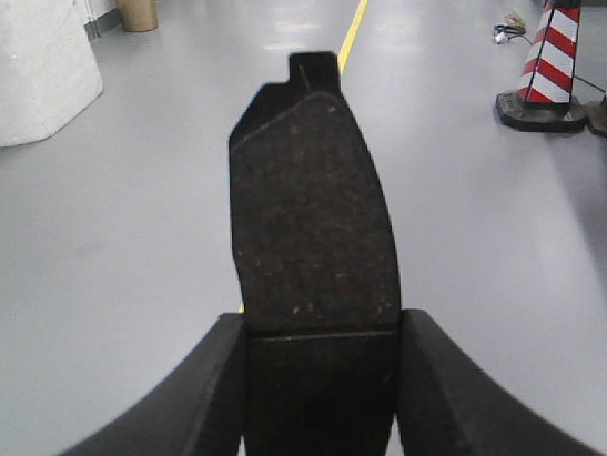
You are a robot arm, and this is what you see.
Operator: Quick one: depth of point column 491, row 93?
Robot: Point column 491, row 93 lies at roughly 2.81 meters from the camera.
Operator: Checking: how far is point column 345, row 31 from point column 596, row 176?
Robot: The actual distance between point column 345, row 31 and point column 596, row 176 is close to 2.18 meters.
Operator: Which has more distance from the camera: point column 345, row 31 or point column 49, row 352?
Robot: Of the two, point column 49, row 352 and point column 345, row 31, the farther is point column 345, row 31.
Operator: Depth reading at point column 406, row 321?
Robot: Seen from the camera, point column 406, row 321 lies at a depth of 0.12 meters.
Operator: Please report the distance between the lens and point column 265, row 364.
Robot: The depth of point column 265, row 364 is 0.13 meters.
